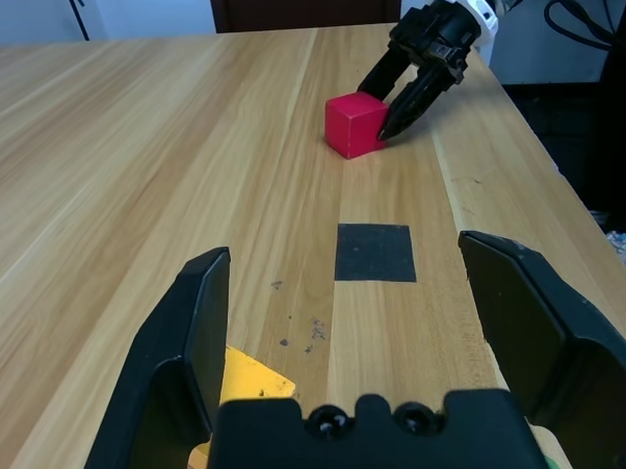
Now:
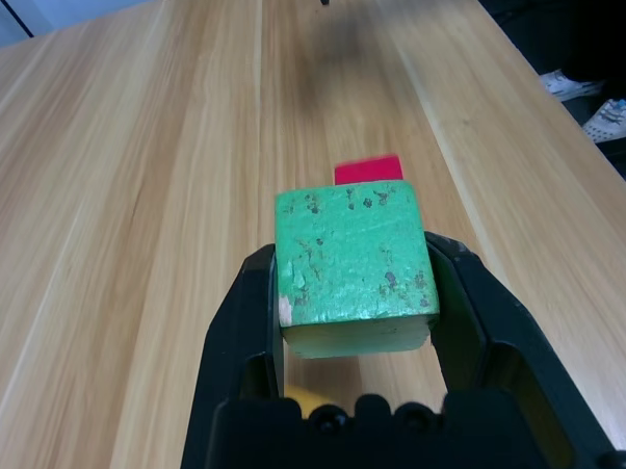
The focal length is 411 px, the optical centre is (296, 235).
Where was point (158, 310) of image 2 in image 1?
[139, 281]
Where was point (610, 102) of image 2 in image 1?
[613, 234]
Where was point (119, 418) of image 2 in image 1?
[65, 372]
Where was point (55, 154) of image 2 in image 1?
[83, 132]
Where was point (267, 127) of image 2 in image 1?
[289, 150]
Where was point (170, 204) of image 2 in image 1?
[178, 193]
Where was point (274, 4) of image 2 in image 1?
[320, 59]
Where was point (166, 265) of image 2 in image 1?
[159, 244]
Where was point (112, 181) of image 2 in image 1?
[130, 164]
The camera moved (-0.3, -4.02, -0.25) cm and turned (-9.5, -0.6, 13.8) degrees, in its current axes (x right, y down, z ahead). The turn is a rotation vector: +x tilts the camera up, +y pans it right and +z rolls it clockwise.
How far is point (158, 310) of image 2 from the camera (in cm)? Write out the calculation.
In image 1: (139, 281)
Lens distortion: small
With the camera's turn undone = (139, 281) rotated by (9.5, 0.6, -13.8) degrees = (153, 248)
Shift in y = 248 − 310 = -62 px
Pixels from centre = 248 − 235 = 13 px
Depth = (focal length × move down − pixels from centre × move ahead) / shift = (411 × (-4.02) − 13 × (-0.25)) / (-62) = (-1652.22 − (-3.25)) / (-62) = -1648.97 / (-62) = 26.6 cm
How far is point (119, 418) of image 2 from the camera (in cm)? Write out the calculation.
In image 1: (65, 372)
Lens distortion: small
With the camera's turn undone = (65, 372) rotated by (9.5, 0.6, -13.8) degrees = (111, 347)
Shift in y = 347 − 418 = -71 px
Pixels from centre = 347 − 235 = 112 px
Depth = (focal length × move down − pixels from centre × move ahead) / shift = (411 × (-4.02) − 112 × (-0.25)) / (-71) = (-1652.22 − (-28)) / (-71) = -1624.22 / (-71) = 22.9 cm
